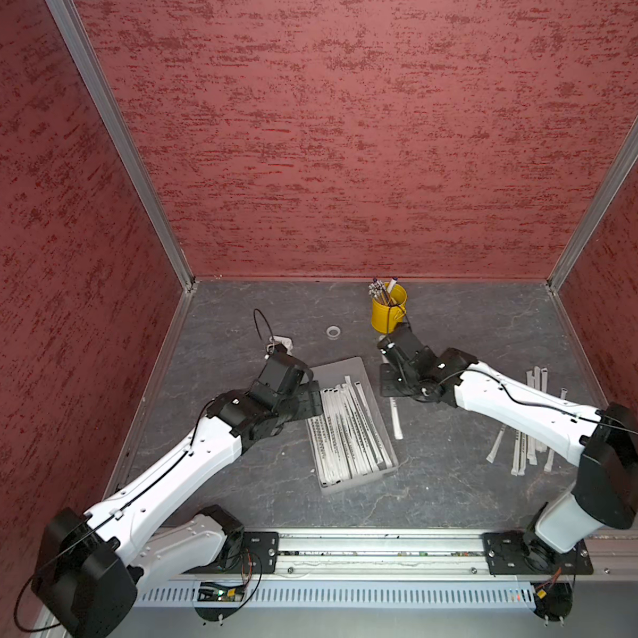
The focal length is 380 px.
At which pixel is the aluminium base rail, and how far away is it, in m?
(620, 553), 0.773 m
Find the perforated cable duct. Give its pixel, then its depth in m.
(177, 597), 0.714 m
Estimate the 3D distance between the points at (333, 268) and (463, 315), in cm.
43.3
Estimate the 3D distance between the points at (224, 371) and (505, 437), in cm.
72.8
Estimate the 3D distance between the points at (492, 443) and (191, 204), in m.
0.993
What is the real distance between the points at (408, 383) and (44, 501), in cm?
69.4
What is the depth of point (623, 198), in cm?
97.2
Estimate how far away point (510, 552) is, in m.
0.754
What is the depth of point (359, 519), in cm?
79.9
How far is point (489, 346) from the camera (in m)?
1.087
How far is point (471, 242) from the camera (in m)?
1.163
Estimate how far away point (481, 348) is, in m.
1.075
